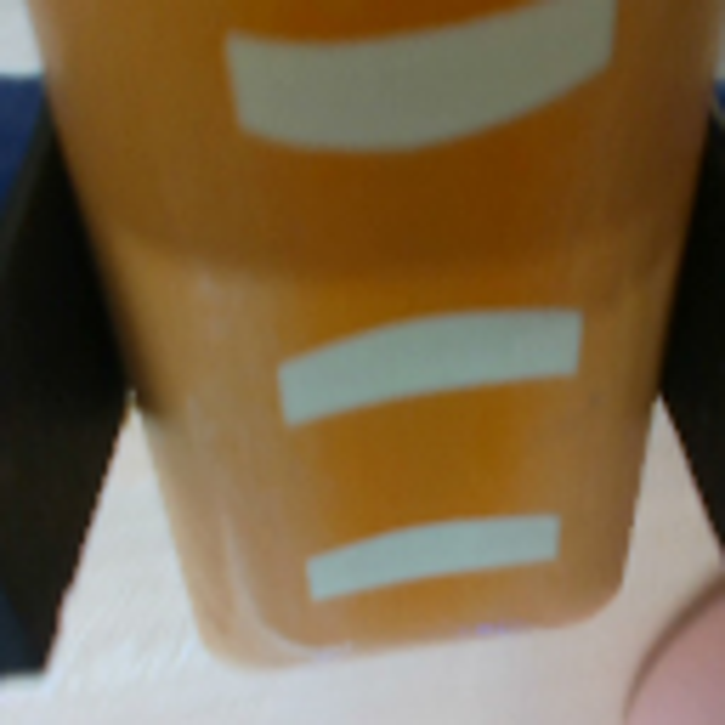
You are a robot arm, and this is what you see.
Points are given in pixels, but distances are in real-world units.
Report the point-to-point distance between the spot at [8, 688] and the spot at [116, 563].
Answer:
The distance of the spot at [8, 688] from the spot at [116, 563] is about 3.4 centimetres.
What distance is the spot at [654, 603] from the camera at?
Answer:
The spot at [654, 603] has a depth from the camera of 12.6 centimetres.
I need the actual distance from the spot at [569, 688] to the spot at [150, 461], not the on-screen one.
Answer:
The straight-line distance between the spot at [569, 688] and the spot at [150, 461] is 8.7 centimetres.
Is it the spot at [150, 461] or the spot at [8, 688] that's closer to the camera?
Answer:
From the camera's viewpoint, the closer of the spot at [150, 461] and the spot at [8, 688] is the spot at [150, 461].
